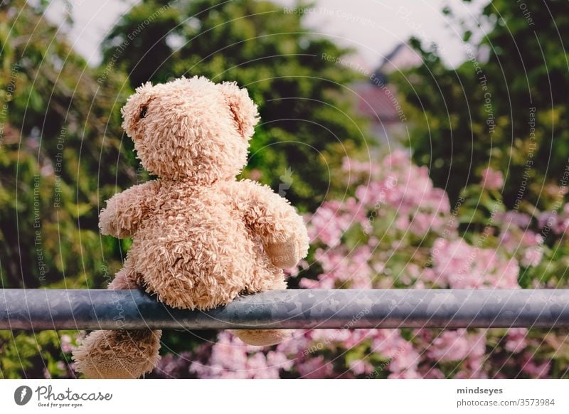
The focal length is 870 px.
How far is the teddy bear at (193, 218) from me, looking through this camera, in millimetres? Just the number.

893

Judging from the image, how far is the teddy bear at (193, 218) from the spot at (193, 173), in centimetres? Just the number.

4.8

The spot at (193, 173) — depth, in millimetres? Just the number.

904

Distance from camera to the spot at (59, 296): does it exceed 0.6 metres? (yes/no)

yes

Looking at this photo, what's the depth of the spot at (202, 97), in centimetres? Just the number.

90.7

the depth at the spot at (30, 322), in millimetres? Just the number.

870

